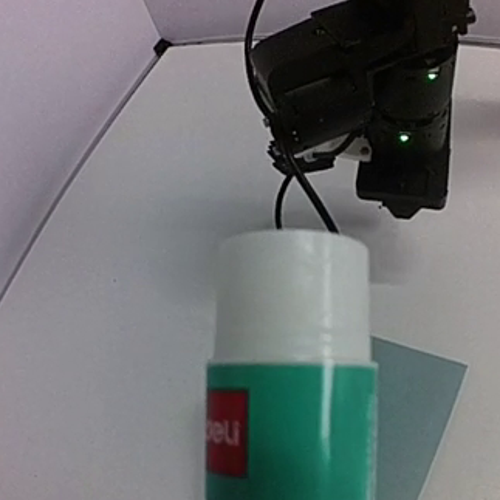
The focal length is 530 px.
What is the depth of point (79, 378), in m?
0.497
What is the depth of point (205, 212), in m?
0.564
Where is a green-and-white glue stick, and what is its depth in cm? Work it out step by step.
Pixel: (291, 375)
Opposite edges: (208, 465), (373, 465)
Apparent size = 373 − 208 = 165 px
Physical size ≈ 1.7 cm
Depth = focal length × physical size ÷ apparent size = 530 × 1.7 ÷ 165 = 5.5 cm
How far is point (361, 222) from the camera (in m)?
0.506
